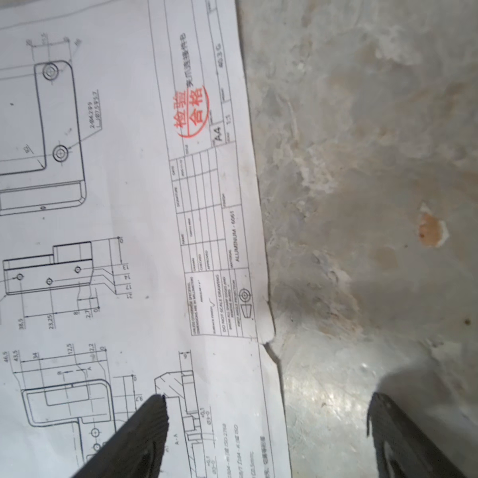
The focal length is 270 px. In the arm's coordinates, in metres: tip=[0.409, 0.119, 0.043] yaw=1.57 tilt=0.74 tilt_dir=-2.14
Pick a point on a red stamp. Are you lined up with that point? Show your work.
Red stamp: pixel (191, 100)
Where the gripper would land if lowered vertically: (302, 375)
Gap right in the picture ≈ -0.053 m
Gap up in the picture ≈ 0.115 m
Picture right, in the arm's axes = (cos(yaw), sin(yaw)) = (cos(1.57), sin(1.57)) = (0.001, 1.000)
Picture up, in the arm's axes = (-sin(yaw), cos(yaw)) = (-1.000, 0.001)
Move = gap right × picture right + gap up × picture up = -0.053 × (0.001, 1.000) + 0.115 × (-1.000, 0.001) = (-0.115, -0.053) m
New position = tip + move = (0.409, 0.119) + (-0.115, -0.053) = (0.294, 0.066) m
Distance to move = √((-0.115)² + (-0.053)²) = 0.127 m
Lined up (within 0.02 m)? 0.127 ≥ 0.02, so no
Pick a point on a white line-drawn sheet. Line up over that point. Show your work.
White line-drawn sheet: pixel (77, 170)
Where the gripper would land if lowered vertically: (302, 375)
Gap right in the picture ≈ -0.112 m
Gap up in the picture ≈ 0.088 m
Picture right, in the arm's axes = (cos(yaw), sin(yaw)) = (cos(1.57), sin(1.57)) = (0.001, 1.000)
Picture up, in the arm's axes = (-sin(yaw), cos(yaw)) = (-1.000, 0.001)
Move = gap right × picture right + gap up × picture up = -0.112 × (0.001, 1.000) + 0.088 × (-1.000, 0.001) = (-0.088, -0.112) m
New position = tip + move = (0.409, 0.119) + (-0.088, -0.112) = (0.321, 0.007) m
Distance to move = √((-0.088)² + (-0.112)²) = 0.142 m
Lined up already (within 0.02 m)? 0.142 ≥ 0.02, so no
